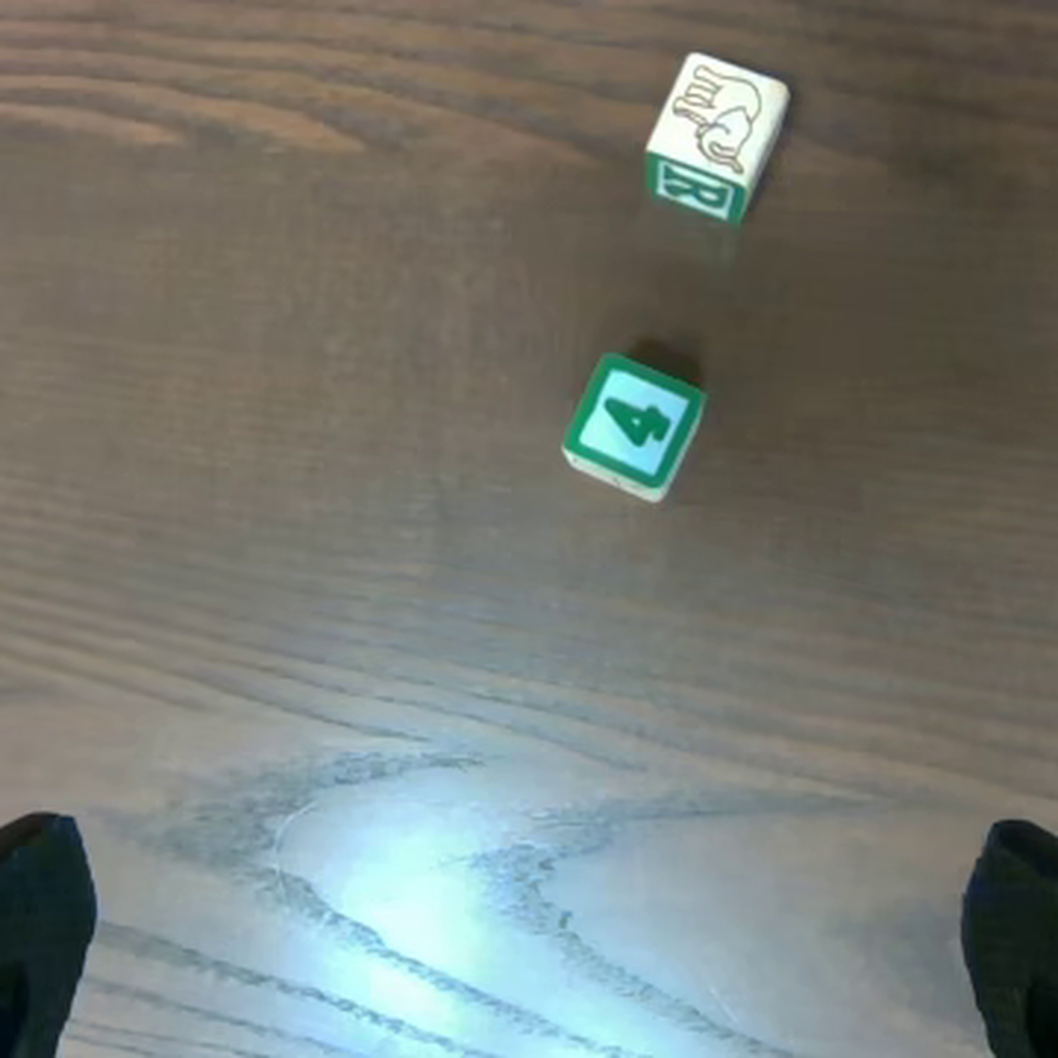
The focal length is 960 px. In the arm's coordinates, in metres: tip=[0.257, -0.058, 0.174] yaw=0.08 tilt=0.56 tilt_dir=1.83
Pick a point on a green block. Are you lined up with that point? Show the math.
Green block: at (683, 186)
Spot straight below the gripper: (585, 708)
Error right in the picture ≈ 0.028 m
Error up in the picture ≈ 0.148 m
Picture right, in the arm's axes = (cos(yaw), sin(yaw)) = (cos(0.08), sin(0.08)) = (0.997, 0.080)
Picture up, in the arm's axes = (-sin(yaw), cos(yaw)) = (-0.080, 0.997)
Move = error right · picture right + error up · picture up = 0.028 · (0.997, 0.080) + 0.148 · (-0.080, 0.997) = (0.016, 0.150) m
New position = tip + move = (0.257, -0.058) + (0.016, 0.150) = (0.273, 0.092) m
Length of the move = √(0.016² + 0.150²) = 0.151 m
Lined up (within 0.02 m)? 0.151 ≥ 0.02, so no
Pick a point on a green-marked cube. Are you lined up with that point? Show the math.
Green-marked cube: at (639, 412)
Spot straight below the gripper: (585, 708)
Error right in the picture ≈ 0.015 m
Error up in the picture ≈ 0.080 m
Picture right, in the arm's axes = (cos(yaw), sin(yaw)) = (cos(0.08), sin(0.08)) = (0.997, 0.080)
Picture up, in the arm's axes = (-sin(yaw), cos(yaw)) = (-0.080, 0.997)
Move = error right · picture right + error up · picture up = 0.015 · (0.997, 0.080) + 0.080 · (-0.080, 0.997) = (0.009, 0.081) m
New position = tip + move = (0.257, -0.058) + (0.009, 0.081) = (0.266, 0.023) m
Length of the move = √(0.009² + 0.081²) = 0.081 m
Lined up (within 0.02 m)? 0.081 ≥ 0.02, so no
